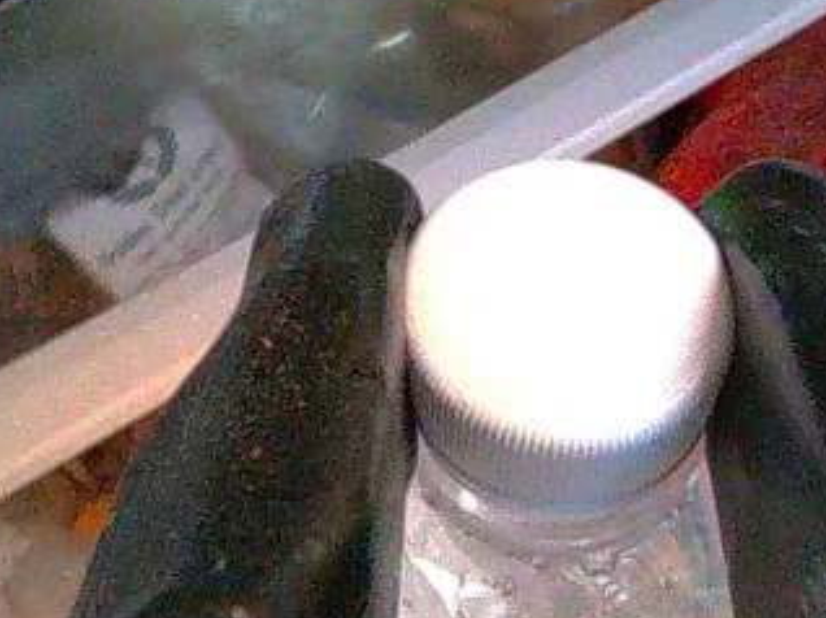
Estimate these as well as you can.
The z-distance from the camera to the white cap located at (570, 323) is 8.1 centimetres.
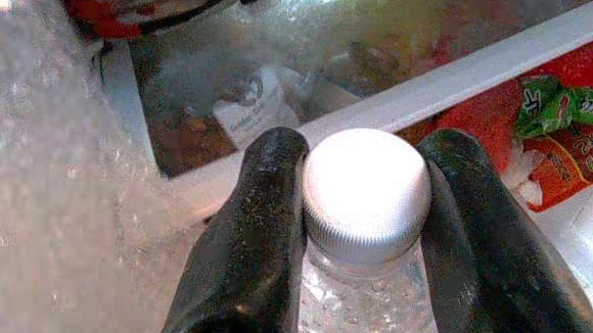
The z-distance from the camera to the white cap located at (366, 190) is 8.3 centimetres.
